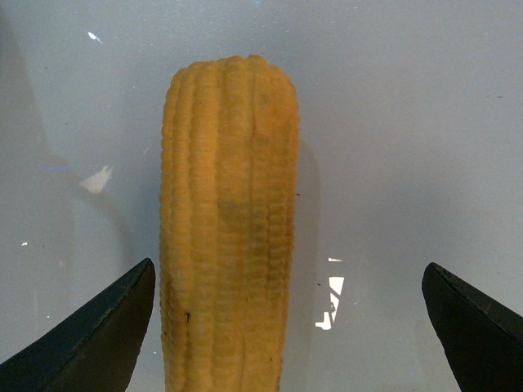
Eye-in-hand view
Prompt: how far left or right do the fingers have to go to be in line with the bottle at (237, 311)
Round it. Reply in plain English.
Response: I can't answer that: there isn't a bottle in the photo.

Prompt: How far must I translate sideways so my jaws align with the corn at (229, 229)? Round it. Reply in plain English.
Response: Compared with the fingertips, the corn at (229, 229) sits off to the side by 0.02m left.

